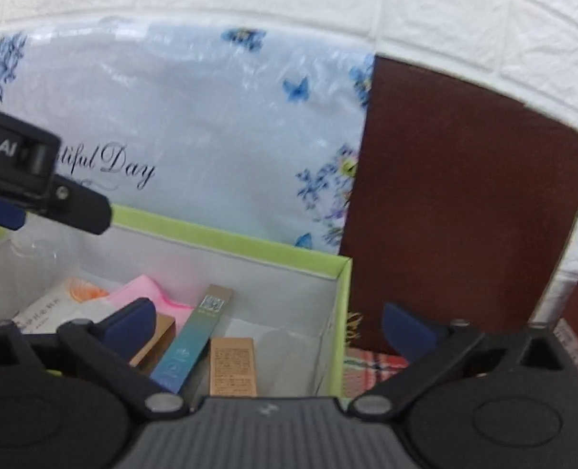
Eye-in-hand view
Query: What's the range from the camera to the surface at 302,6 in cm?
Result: Depth: 22.4 centimeters.
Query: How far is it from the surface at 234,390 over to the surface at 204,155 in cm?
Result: It's about 16.8 centimeters.
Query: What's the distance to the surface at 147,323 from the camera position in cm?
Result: It's roughly 11.8 centimeters from the lens.
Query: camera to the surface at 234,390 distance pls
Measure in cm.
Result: Estimated at 20.2 centimeters.
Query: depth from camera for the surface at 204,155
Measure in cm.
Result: That's 25.8 centimeters.
